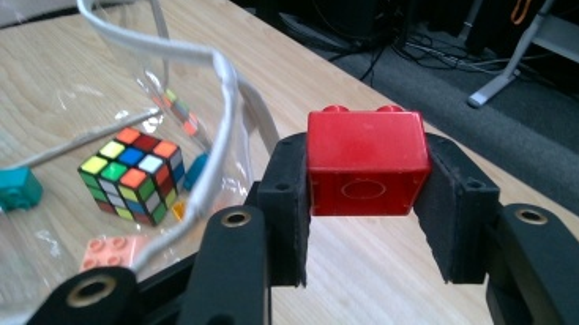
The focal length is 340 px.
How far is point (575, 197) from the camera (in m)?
1.331
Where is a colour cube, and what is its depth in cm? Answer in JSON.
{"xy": [133, 174], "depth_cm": 27.8}
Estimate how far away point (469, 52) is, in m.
2.060
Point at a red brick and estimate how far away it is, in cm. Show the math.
Pixel: (365, 161)
Endpoints: (308, 161), (429, 161)
Size in pixels = 429 - 308 = 121 px
Physical size ≈ 3.1 cm
Distance from the camera = focal length · physical size / size in pixels = 340 · 3.1 / 121 = 8.7 cm
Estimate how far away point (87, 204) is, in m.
0.316
